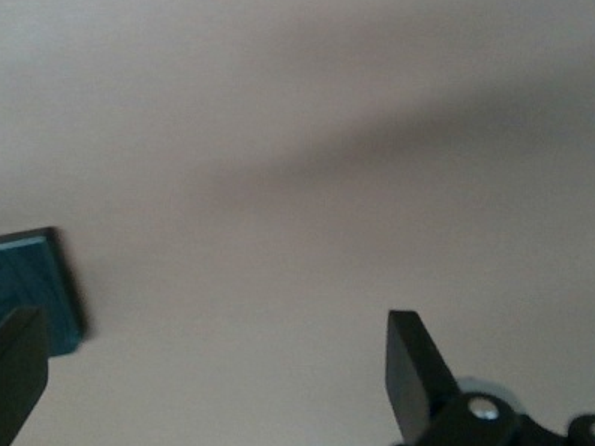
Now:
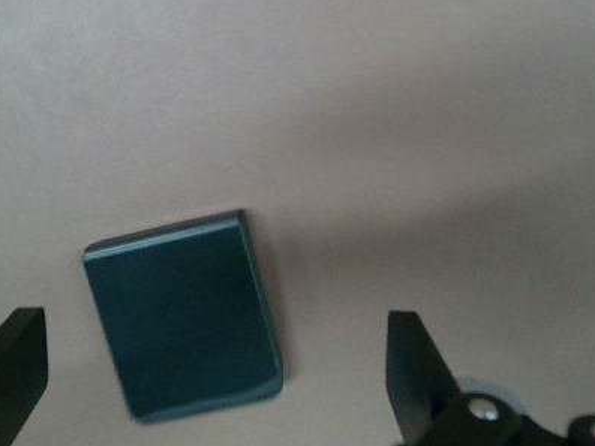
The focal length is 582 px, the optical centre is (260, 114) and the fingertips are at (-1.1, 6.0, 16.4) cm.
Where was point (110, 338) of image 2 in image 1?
out of view
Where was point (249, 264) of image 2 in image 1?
[55, 268]
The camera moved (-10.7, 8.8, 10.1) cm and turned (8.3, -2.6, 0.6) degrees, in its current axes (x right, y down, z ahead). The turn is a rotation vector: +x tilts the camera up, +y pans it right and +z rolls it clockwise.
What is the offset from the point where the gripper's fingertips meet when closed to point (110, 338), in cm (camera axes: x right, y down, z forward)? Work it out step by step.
Match in image 1: out of view, so can't triangulate
Estimated depth ≈ 25.4 cm
Right of the camera = (x − centre x) × depth ÷ focal length = (110 − 260) × 25.4 ÷ 582 = -6.5 cm
Down from the camera = (y − centre y) × depth ÷ focal length = (338 − 114) × 25.4 ÷ 582 = 9.8 cm
From the fingertips = (right, down, depth) − fingertips = (-6.5, 9.8, 25.4) − (-1.1, 6.0, 16.4) = (-5.4, 3.8, 9.0) cm
Between the fingers? no
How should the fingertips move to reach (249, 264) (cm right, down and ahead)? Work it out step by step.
Match in image 1: (55, 268)
Lens distortion: small
Corrected for the turn = (55, 268) rotated by (-8.3, 2.6, -0.6) degrees = (77, 361)
Disparity in x = 77 − 249 = -172 px
Pixels from centre = 77 − 260 = -183 px
Depth = (focal length × move right − pixels from centre × move ahead) ÷ disparity = (582 × (-10.7) − (-183) × 10.1) ÷ (-172) = (-6227.4 − (-1848.3)) ÷ (-172) = -4379.1 ÷ (-172) = 25.5 cm
Right of the camera = (x − centre x) × depth ÷ focal length = (249 − 260) × 25.5 ÷ 582 = -0.5 cm
Down from the camera = (y − centre y) × depth ÷ focal length = (264 − 114) × 25.5 ÷ 582 = 6.6 cm
From the fingertips = (right, down, depth) − fingertips = (-0.5, 6.6, 25.5) − (-1.1, 6.0, 16.4) = (0.6, 0.6, 9.1) cm
Between the fingers? no
